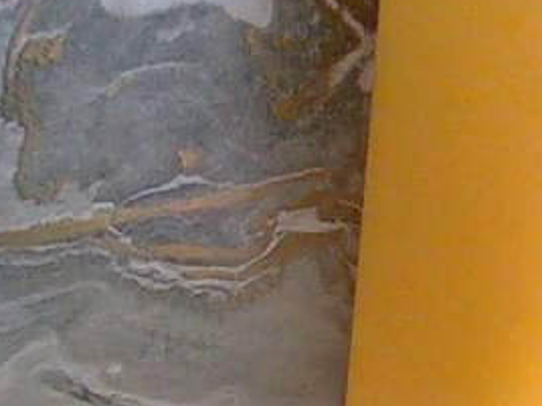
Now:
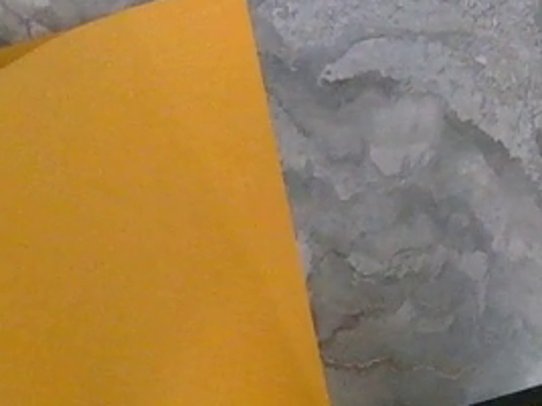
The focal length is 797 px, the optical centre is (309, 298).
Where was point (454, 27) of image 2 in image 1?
out of view
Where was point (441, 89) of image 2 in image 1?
out of view
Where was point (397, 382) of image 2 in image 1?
out of view
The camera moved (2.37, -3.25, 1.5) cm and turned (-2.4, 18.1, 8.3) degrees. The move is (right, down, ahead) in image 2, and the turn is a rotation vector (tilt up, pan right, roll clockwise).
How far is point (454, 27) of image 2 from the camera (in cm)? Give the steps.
Same point in image 1: out of view, so can't triangulate
Estimated depth: about 16.6 cm
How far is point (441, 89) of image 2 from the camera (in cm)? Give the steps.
Same point in image 1: out of view, so can't triangulate
Estimated depth: about 16.6 cm
